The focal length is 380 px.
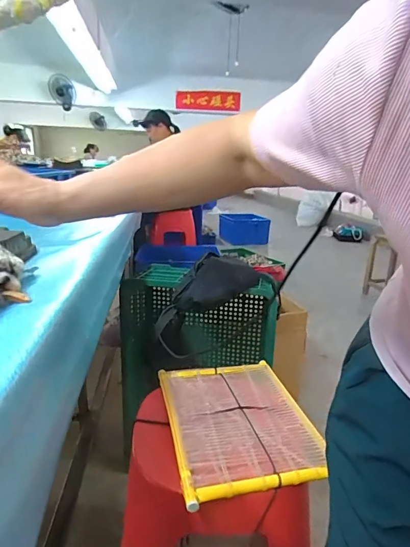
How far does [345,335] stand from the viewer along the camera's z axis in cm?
182.5

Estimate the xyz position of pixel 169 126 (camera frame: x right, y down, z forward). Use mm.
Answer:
(-259, -1060, 2730)

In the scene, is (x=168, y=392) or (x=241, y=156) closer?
(x=241, y=156)

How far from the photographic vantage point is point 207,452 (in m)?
0.58

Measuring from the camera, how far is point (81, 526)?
1.02 m

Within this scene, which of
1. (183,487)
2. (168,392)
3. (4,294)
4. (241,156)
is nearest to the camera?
(241,156)

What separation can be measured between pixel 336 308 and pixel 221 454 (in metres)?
2.27

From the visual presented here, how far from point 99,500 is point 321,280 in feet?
6.78

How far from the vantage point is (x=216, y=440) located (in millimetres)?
604

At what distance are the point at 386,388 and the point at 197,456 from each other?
29.1 cm

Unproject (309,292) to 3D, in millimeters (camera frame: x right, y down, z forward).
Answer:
(737, 132, 2679)

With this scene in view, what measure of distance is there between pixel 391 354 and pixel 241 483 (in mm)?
273

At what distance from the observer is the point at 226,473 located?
545 millimetres

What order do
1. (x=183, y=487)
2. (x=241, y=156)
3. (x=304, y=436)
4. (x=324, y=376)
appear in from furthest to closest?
(x=324, y=376) → (x=304, y=436) → (x=183, y=487) → (x=241, y=156)

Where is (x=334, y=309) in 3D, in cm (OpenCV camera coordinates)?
(90.5, 25.5, 265.3)

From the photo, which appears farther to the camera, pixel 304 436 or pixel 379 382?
pixel 304 436

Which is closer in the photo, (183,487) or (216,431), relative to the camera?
(183,487)

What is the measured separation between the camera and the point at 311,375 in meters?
1.73

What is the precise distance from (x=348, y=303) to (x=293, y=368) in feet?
4.86

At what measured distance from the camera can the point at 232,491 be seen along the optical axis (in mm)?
521

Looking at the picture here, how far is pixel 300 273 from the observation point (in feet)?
8.94

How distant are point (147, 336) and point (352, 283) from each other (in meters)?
1.99

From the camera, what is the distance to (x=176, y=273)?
103.2 cm
